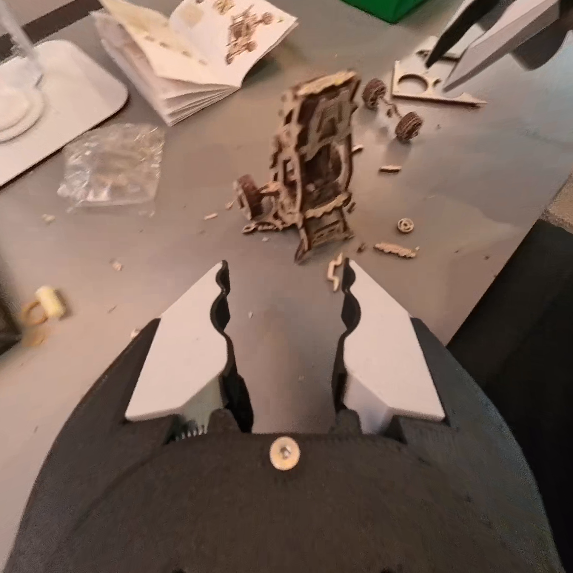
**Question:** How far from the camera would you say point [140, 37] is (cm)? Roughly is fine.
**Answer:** 23 cm

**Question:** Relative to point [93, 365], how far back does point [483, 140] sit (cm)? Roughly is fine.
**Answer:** 6 cm

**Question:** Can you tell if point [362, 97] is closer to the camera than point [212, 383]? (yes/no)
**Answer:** No

